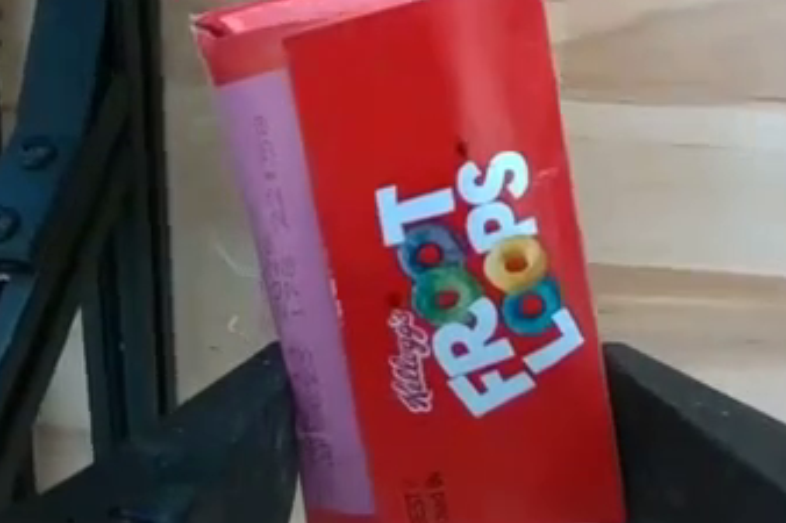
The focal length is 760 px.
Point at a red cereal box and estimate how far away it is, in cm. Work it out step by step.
Pixel: (382, 70)
Opposite edges: (264, 283), (578, 230)
Apparent span = sqrt((578 - 264)^2 + (283 - 230)^2) = 318 px
Actual span: about 3.6 cm
Depth = focal length * actual span / apparent span = 760 * 3.6 / 318 = 8.6 cm
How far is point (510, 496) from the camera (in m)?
0.088
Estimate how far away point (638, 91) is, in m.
0.195
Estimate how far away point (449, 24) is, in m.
0.080
